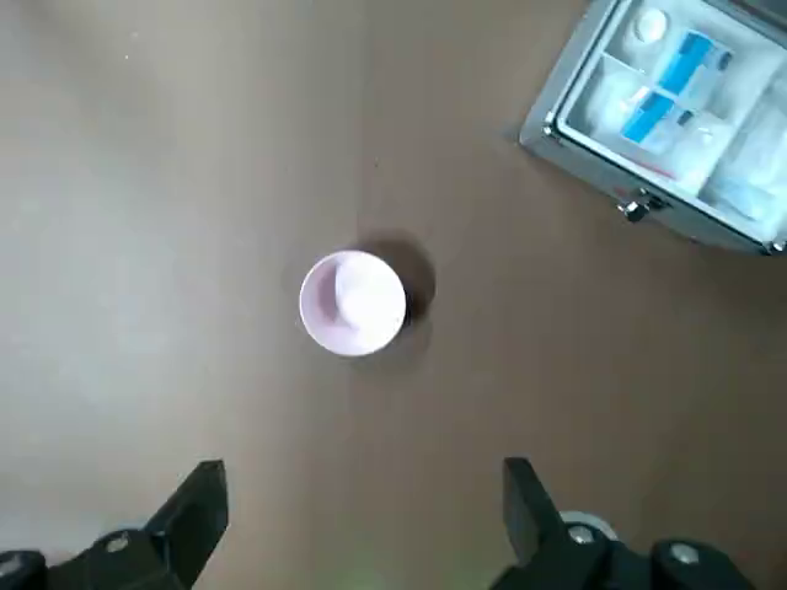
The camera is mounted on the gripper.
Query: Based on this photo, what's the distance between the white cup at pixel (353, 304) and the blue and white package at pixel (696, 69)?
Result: About 40.9cm.
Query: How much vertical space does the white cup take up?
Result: About 3.2cm.
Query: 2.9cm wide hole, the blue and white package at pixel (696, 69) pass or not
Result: No.
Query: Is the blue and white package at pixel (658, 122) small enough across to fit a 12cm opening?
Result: Yes.
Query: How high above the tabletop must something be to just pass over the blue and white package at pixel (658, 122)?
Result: About 10.9cm.
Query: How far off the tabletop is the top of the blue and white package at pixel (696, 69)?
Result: About 11.9cm.
